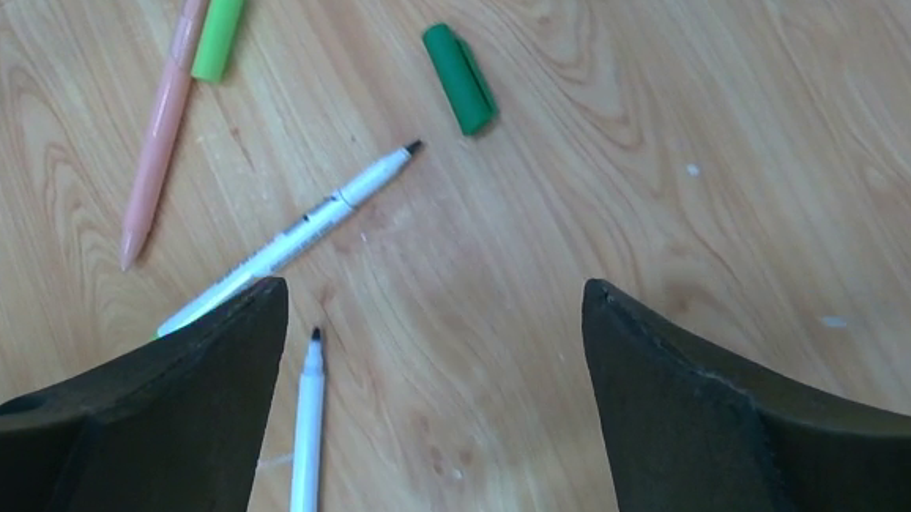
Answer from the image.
the green cap at (465, 87)_width	1.4 centimeters
